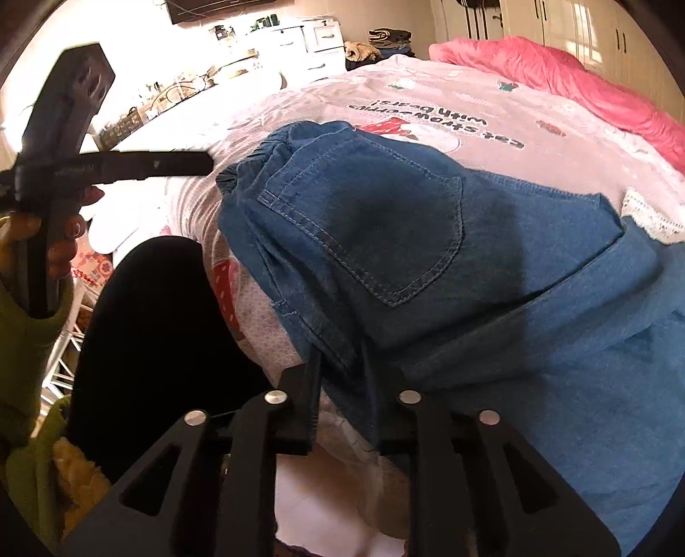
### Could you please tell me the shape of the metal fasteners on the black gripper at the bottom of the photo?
Round

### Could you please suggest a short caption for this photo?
Gripper handling denim on a bed

### Which sits in front relative to the camera, the pink strawberry-print bed cover at (428, 90) or the point at (318, 271)? Answer in a sentence.
Comparing the pink strawberry-print bed cover at (428, 90) and the point at (318, 271), the smaller distance from the camera belongs to the point at (318, 271).

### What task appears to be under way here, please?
Someone seems to be using hand-held grippers to handle or fold a denim garment on a bed.

### Give me the range from the camera to the point at (362, 83). Answer in m. Answer in a sentence.
The point at (362, 83) sits 0.453m from the camera.

### What's the depth of the point at (400, 285) in this frame in m? Answer in a sentence.
The z-distance from the camera to the point at (400, 285) is 0.116m.

